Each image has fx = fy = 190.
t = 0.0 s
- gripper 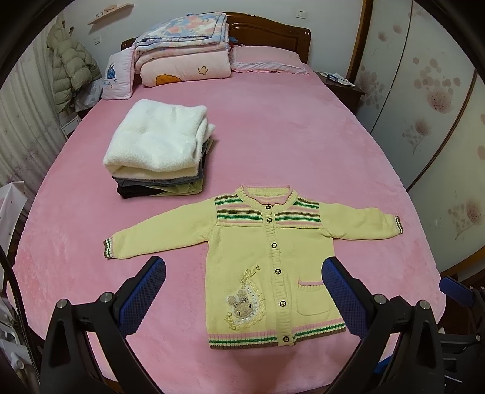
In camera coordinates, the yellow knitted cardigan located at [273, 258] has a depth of 0.400 m.
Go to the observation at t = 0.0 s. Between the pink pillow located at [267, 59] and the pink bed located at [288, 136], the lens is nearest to the pink bed.
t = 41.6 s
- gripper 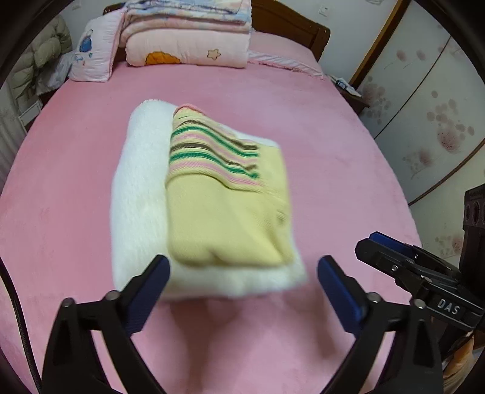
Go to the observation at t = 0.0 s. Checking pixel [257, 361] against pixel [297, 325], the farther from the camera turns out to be pixel [297, 325].
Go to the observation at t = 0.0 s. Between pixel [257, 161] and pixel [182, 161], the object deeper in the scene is pixel [257, 161].
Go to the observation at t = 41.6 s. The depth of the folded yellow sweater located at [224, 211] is 0.178 m.
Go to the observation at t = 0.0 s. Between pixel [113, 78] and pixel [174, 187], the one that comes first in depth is pixel [174, 187].
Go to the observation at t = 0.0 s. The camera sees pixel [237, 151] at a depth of 0.595 m.
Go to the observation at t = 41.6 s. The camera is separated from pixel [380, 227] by 0.488 m.
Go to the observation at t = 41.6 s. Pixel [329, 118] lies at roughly 0.725 m from the camera.
